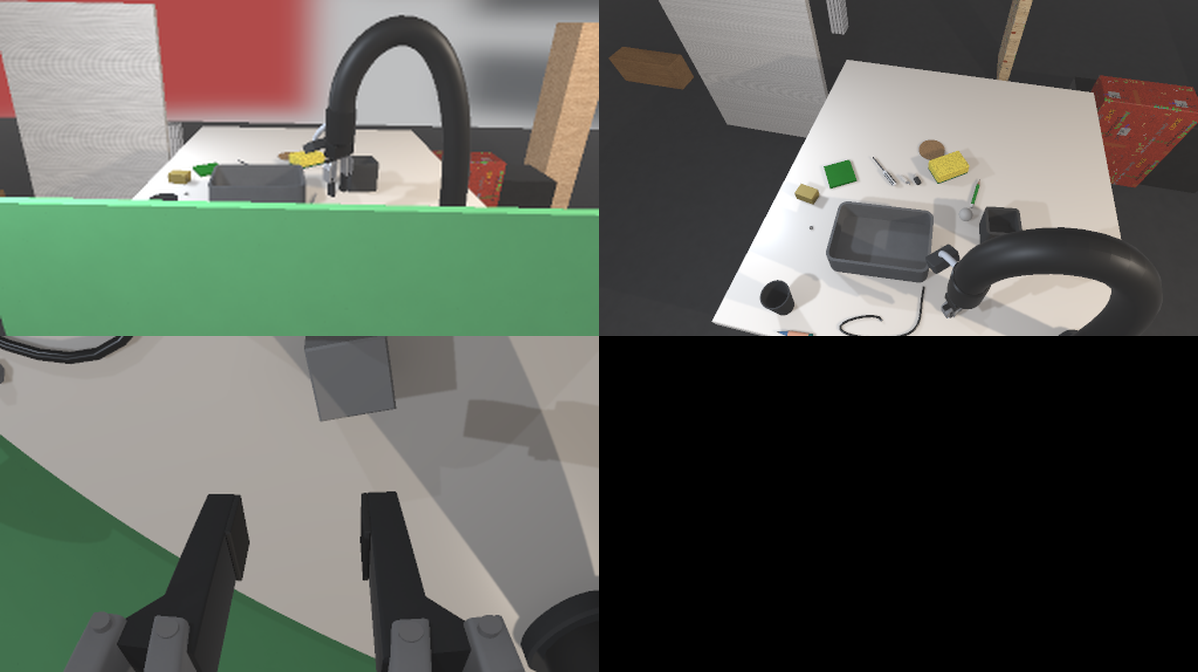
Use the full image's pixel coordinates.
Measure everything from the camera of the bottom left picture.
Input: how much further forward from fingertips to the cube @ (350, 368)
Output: 2.3 in
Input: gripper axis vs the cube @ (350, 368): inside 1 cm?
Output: no
